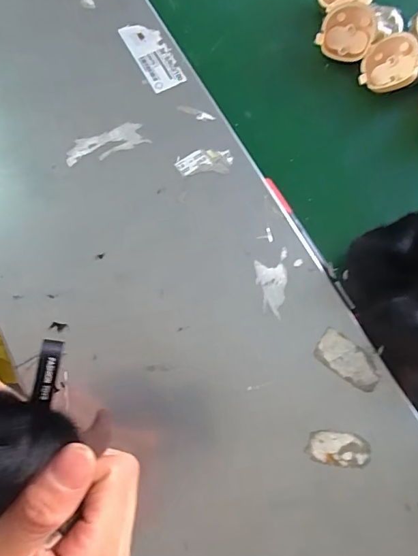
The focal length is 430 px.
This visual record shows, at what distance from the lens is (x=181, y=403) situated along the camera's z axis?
308 millimetres

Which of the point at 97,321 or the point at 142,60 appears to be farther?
the point at 142,60

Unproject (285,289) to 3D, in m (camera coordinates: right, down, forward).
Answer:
(0.058, 0.009, 0.336)

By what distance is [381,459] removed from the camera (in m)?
0.304

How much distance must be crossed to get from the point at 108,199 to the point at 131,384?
149 mm

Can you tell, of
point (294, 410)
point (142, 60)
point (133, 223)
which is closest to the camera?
point (294, 410)

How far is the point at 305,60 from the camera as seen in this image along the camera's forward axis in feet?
1.405

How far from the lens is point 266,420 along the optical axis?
307 millimetres

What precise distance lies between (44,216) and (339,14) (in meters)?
0.325

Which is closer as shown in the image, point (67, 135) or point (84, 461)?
point (84, 461)

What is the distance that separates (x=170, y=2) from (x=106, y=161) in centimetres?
21.5

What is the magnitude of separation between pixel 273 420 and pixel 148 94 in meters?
0.290

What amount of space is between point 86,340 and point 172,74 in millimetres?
245

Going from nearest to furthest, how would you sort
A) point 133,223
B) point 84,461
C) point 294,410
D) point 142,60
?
1. point 84,461
2. point 294,410
3. point 133,223
4. point 142,60

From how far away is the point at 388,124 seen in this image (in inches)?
16.52

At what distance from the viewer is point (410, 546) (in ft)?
0.948

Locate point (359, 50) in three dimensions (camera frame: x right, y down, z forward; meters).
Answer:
(0.142, -0.216, 0.414)

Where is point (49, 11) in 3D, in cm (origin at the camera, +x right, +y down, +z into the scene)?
(-14.9, -24.9, 39.3)

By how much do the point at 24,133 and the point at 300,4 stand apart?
12.06 inches

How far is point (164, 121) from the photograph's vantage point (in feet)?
1.218

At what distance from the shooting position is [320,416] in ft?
1.019

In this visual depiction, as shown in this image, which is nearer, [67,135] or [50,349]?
[50,349]

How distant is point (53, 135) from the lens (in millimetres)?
355
